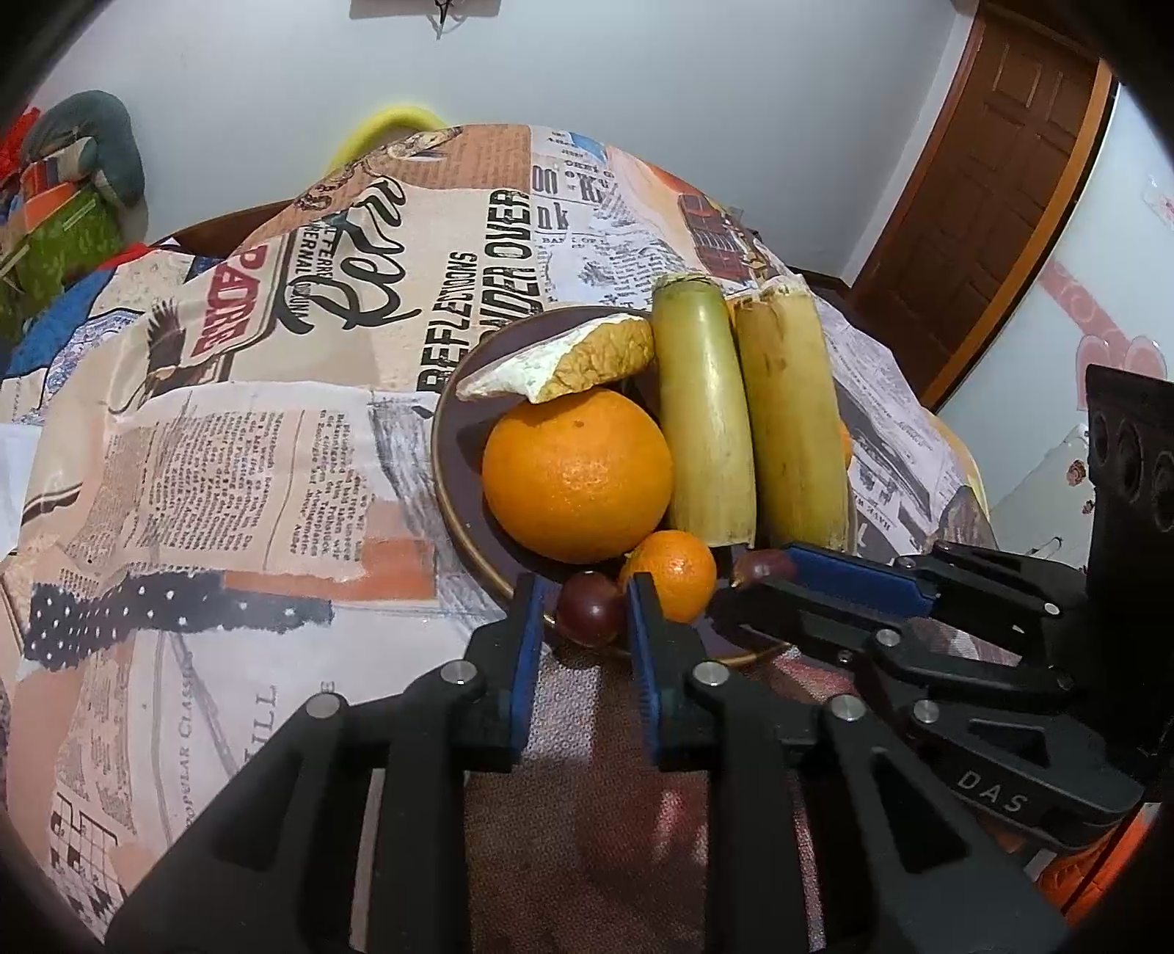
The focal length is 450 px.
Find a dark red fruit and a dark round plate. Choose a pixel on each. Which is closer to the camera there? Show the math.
Dark red fruit: at (589, 607), depth ≈ 12.2 cm
Dark round plate: at (459, 507), depth ≈ 15.0 cm
Compare the depths: 12.2 < 15.0
Answer: dark red fruit
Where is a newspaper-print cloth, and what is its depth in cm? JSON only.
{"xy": [257, 456], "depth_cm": 14.5}
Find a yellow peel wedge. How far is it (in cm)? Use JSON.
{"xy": [566, 360], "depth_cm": 13.6}
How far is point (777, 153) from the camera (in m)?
1.31
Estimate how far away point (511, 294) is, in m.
0.28
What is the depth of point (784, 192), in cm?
148.3
